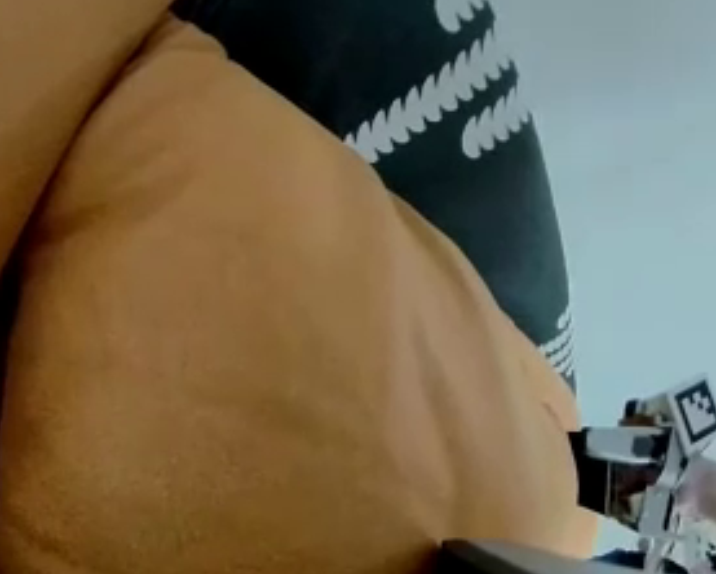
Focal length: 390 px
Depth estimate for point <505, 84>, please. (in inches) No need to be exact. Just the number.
16
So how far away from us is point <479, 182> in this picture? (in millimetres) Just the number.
466
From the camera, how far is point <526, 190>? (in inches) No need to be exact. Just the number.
20
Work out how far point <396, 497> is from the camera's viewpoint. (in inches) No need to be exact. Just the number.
4
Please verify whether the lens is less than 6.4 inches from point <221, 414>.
Yes
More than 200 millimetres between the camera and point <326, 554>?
No
